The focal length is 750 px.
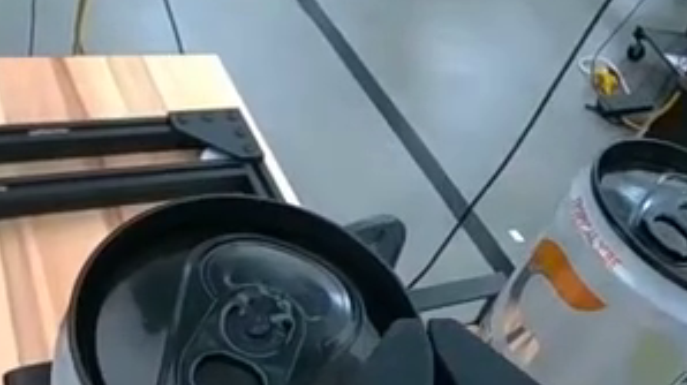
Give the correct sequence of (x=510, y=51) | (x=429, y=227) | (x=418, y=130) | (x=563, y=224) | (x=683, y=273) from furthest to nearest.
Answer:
(x=510, y=51) → (x=418, y=130) → (x=429, y=227) → (x=563, y=224) → (x=683, y=273)

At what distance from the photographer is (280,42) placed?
237.4cm

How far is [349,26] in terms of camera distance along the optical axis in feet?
8.447

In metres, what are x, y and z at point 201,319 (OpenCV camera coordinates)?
(-0.024, 0.022, 0.129)

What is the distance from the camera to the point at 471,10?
9.670 feet

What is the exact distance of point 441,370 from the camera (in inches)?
3.43

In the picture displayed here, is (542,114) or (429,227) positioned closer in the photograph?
(429,227)

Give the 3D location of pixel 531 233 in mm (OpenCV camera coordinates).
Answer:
(508, 112, 1996)

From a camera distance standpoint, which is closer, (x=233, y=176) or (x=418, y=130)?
(x=233, y=176)

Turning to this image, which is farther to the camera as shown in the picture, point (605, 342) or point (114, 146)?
point (114, 146)

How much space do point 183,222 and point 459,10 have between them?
290.2cm

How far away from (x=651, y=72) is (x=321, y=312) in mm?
3020

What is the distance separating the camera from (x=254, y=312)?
13.1 centimetres

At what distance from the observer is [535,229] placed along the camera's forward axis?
2.020 metres

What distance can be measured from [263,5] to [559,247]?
8.047 ft

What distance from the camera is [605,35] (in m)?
3.106

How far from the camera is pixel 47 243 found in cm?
49.4

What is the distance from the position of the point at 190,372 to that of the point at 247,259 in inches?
0.95

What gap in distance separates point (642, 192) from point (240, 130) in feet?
1.489

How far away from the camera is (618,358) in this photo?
163 mm

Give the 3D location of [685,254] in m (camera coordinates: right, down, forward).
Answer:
(0.074, 0.013, 0.158)

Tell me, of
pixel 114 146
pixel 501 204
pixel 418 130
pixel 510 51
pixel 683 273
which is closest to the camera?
pixel 683 273

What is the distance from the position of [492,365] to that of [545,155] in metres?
2.311
